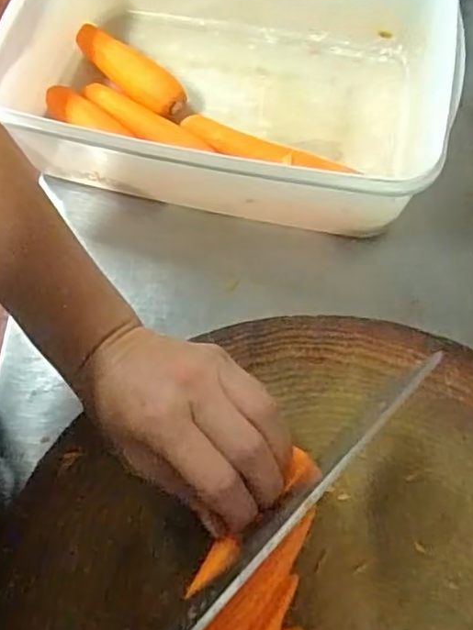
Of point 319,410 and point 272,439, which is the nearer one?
point 272,439

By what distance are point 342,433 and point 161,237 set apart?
25.7 centimetres

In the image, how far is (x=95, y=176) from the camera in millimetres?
537

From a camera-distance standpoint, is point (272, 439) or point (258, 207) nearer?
point (272, 439)

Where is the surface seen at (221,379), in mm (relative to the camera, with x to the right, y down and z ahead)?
(-9, 32, 339)

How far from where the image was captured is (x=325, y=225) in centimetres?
52.4

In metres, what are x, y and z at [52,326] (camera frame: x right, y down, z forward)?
(-0.108, 0.005, 0.356)

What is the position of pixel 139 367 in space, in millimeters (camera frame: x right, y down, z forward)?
(-54, 26, 343)

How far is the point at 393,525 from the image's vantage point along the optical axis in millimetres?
379

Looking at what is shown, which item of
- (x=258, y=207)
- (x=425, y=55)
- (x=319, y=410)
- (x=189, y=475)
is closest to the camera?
(x=189, y=475)

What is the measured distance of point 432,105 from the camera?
1.812ft

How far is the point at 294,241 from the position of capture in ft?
1.778

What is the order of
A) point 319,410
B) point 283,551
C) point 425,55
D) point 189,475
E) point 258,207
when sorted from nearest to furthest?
point 189,475 → point 283,551 → point 319,410 → point 258,207 → point 425,55

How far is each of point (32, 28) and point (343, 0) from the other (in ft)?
1.093

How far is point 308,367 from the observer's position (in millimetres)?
408

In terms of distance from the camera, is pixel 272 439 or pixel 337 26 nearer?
pixel 272 439

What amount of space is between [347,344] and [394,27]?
0.358 metres

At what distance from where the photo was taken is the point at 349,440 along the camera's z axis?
1.286 feet

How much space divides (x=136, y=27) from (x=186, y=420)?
48.1 centimetres

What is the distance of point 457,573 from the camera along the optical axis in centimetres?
37.2

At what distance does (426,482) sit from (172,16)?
20.36 inches

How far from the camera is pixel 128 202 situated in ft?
1.829

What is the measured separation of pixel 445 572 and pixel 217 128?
0.383 m
